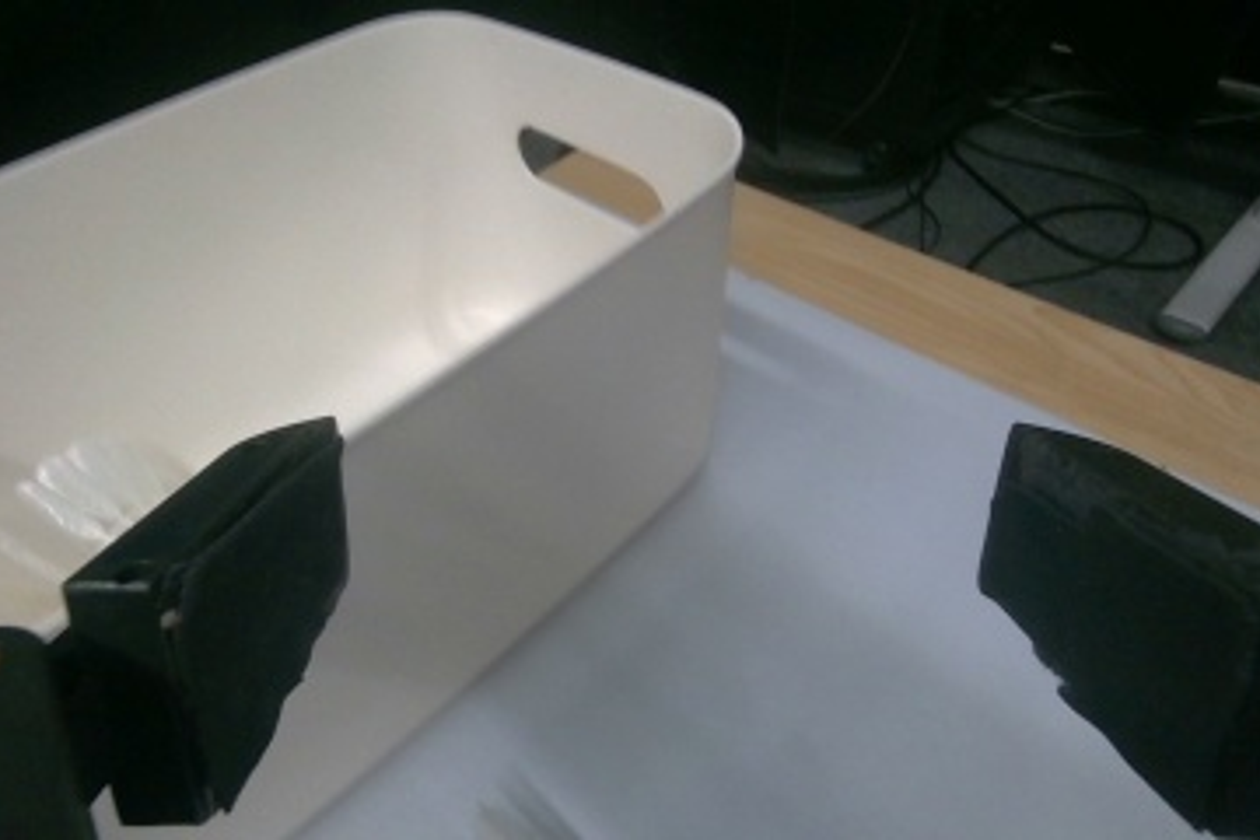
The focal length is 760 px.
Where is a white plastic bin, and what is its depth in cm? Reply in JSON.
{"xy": [285, 253], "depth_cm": 32.2}
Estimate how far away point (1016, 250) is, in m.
1.35
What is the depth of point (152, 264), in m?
0.29
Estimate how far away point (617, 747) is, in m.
0.25
